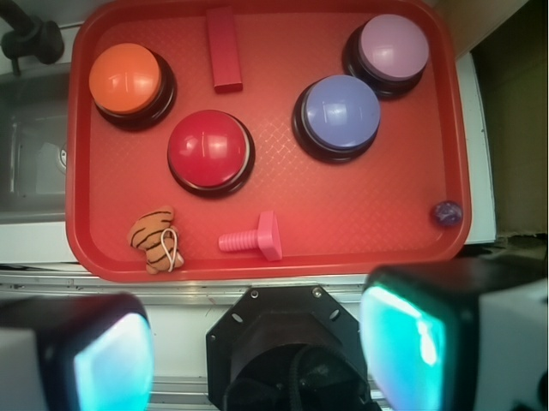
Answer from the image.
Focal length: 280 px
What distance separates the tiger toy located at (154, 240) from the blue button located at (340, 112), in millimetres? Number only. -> 212
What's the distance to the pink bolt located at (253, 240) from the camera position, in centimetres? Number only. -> 27.3
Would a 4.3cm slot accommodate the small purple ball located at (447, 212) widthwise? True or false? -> True
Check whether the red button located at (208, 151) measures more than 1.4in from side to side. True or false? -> True
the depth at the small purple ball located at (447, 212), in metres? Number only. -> 0.284
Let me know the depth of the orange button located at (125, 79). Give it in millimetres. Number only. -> 270
